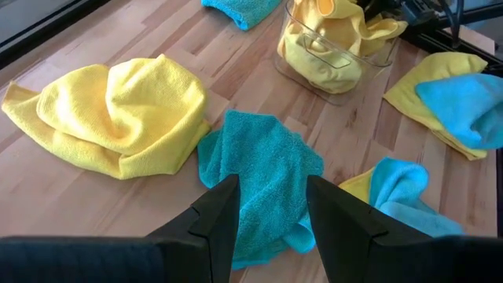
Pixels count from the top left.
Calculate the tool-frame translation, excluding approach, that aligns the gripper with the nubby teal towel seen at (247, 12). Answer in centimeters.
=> It's 2.3 cm to the left and 12.3 cm up.
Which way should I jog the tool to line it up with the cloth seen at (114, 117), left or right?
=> Left!
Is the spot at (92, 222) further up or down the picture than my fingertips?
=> The spot at (92, 222) is further down in the picture.
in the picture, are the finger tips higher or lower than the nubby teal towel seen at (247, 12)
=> The finger tips are lower in the picture.
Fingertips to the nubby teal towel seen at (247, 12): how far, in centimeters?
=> Looks like 43.7 cm.
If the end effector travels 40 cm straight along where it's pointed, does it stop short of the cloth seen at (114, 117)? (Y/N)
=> N
